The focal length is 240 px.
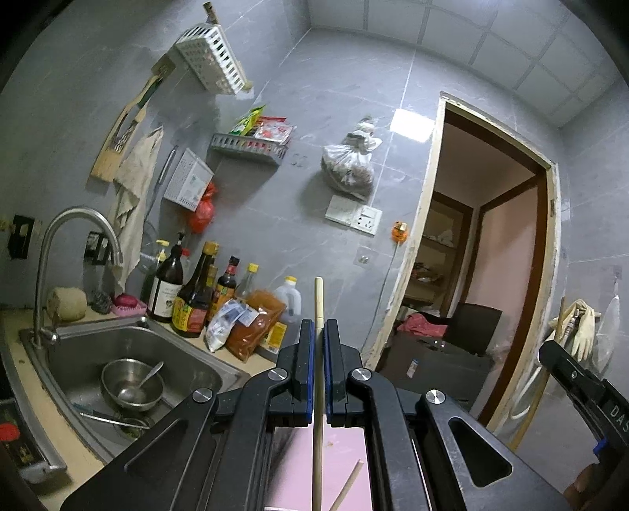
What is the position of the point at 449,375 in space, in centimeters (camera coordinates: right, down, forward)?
(71.6, 59.2, 105.4)

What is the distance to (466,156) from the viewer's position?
156.6cm

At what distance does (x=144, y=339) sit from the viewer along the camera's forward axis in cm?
49.7

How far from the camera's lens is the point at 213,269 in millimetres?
685

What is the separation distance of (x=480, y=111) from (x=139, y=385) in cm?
163.6

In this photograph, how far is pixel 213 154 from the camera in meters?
0.757

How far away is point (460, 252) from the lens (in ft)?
6.244

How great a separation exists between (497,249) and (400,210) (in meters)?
1.258

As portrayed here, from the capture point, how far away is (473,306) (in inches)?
53.72

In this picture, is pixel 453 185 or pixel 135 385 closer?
pixel 135 385

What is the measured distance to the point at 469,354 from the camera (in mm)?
1142

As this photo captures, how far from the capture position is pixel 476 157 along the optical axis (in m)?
1.509

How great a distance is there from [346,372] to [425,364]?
3.995ft

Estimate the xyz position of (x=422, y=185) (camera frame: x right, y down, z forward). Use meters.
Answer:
(0.375, -0.283, 0.765)

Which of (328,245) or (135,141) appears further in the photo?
(328,245)

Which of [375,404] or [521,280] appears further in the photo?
[521,280]

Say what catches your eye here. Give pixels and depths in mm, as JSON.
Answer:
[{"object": "pale chopstick", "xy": [319, 299], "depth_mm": 135}, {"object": "doorway", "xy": [491, 252], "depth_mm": 1495}, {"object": "hanging plastic bag", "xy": [348, 165], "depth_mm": 689}]

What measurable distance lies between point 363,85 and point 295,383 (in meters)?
1.109
